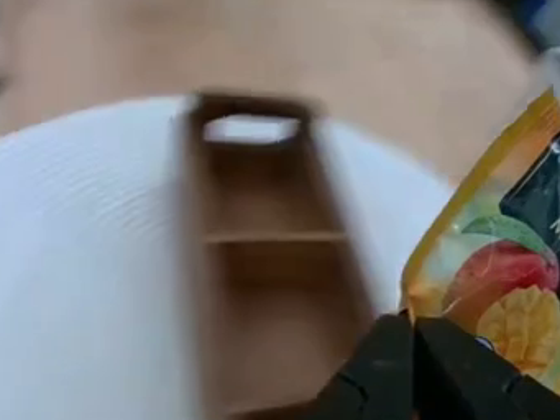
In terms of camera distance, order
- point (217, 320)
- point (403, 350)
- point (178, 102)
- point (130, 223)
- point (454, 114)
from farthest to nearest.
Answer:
point (454, 114), point (178, 102), point (130, 223), point (217, 320), point (403, 350)

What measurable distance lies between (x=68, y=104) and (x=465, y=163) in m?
0.277

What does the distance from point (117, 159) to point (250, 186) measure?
0.248 ft

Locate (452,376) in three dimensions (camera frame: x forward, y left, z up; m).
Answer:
(0.071, -0.024, -0.024)

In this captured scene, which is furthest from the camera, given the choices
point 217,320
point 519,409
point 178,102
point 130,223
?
point 178,102

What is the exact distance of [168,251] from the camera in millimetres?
285

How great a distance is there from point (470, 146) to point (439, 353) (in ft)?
1.220

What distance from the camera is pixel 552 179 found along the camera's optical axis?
117mm

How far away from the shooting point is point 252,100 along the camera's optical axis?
305 millimetres

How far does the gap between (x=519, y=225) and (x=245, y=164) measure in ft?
0.721

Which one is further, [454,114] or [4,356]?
[454,114]

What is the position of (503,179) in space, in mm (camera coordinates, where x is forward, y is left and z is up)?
(116, -51, 7)

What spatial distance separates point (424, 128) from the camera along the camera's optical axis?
0.420 metres

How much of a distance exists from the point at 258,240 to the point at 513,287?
5.94 inches

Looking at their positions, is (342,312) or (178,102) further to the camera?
(178,102)

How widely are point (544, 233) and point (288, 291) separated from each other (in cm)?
17.4

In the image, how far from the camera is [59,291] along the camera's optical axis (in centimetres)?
25.7

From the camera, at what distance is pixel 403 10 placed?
556 mm

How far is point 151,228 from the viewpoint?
292mm

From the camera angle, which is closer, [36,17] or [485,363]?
[485,363]

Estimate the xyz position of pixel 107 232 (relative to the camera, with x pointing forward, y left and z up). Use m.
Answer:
(0.284, 0.086, -0.012)

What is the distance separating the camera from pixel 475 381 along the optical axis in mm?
68

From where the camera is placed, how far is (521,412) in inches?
2.32
